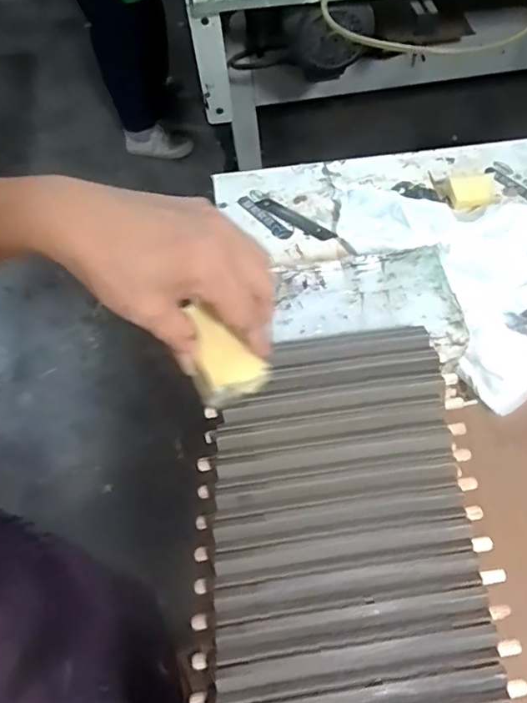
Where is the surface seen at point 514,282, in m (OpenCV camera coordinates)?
(0.262, -0.073, 0.551)

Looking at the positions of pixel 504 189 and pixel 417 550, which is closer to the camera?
pixel 417 550

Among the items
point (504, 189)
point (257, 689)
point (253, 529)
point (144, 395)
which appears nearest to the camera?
point (257, 689)

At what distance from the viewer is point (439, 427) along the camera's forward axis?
370mm

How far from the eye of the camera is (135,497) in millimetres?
1424

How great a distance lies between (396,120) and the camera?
6.719ft

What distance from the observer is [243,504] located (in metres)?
0.359

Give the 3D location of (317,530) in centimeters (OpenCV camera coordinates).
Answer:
(3.4, 10.7, 35.1)

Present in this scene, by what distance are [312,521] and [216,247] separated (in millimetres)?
178

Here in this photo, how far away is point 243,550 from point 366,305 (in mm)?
199

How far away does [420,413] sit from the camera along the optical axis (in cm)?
37.5

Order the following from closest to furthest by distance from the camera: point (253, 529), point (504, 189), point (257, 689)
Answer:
point (257, 689)
point (253, 529)
point (504, 189)

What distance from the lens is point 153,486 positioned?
1429 mm

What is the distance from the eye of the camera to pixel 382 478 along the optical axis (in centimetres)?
36.1

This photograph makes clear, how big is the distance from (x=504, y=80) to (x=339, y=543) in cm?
230.7

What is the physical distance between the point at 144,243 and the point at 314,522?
0.642 ft

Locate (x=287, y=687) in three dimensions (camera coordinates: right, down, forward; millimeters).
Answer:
(15, 174, 317)

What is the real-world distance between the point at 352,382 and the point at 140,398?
1.231 metres

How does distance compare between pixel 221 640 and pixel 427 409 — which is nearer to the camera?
pixel 221 640

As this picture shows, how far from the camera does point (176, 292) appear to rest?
0.305 meters

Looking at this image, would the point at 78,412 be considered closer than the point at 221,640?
No

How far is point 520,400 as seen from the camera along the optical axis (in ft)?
1.542

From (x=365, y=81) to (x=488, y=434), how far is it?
133.0 cm
